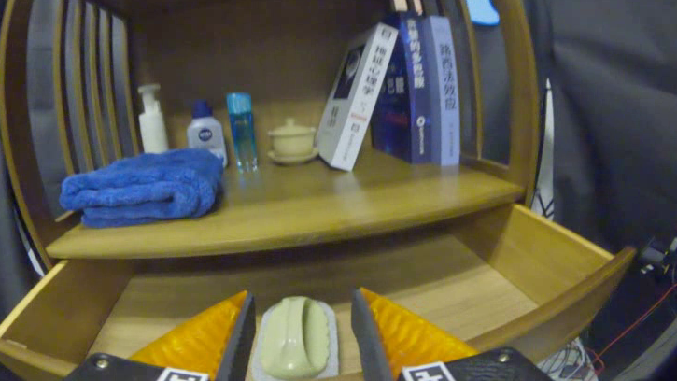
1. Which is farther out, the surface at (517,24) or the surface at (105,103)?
The surface at (105,103)
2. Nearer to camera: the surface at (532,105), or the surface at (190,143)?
The surface at (532,105)
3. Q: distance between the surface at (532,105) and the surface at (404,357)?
0.319 m
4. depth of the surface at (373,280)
0.354 m
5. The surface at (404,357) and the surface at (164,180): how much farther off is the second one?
0.178 m
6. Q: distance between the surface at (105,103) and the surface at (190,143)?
0.168 m
